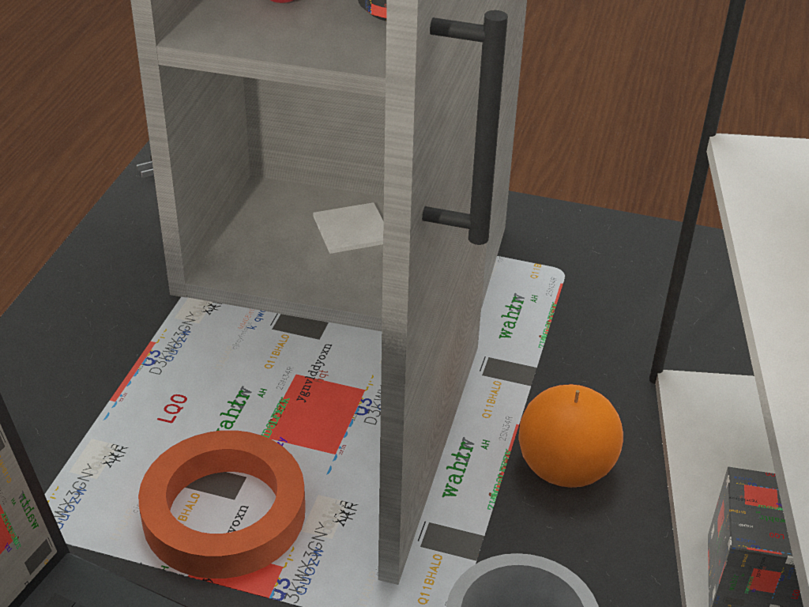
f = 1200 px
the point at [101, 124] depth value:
2435 mm
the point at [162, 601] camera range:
767 mm
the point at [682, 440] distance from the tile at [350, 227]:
353 mm
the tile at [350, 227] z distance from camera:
1064 mm
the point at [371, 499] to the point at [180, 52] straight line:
348 mm
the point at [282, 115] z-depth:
1079 mm
